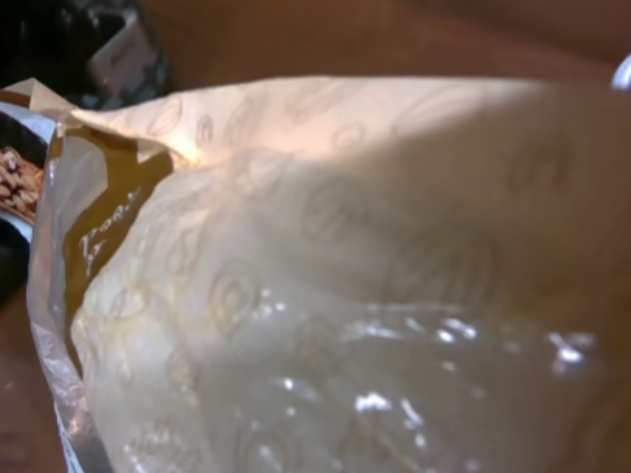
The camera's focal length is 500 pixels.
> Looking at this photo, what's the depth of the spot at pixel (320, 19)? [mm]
Close to 525 millimeters.
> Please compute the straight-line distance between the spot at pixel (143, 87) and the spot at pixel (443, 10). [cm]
The distance is about 28.8 centimeters.
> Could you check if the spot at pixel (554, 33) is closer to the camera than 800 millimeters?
Yes
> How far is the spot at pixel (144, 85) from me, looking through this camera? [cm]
44.2 centimeters.
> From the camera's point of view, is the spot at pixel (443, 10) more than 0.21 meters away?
Yes
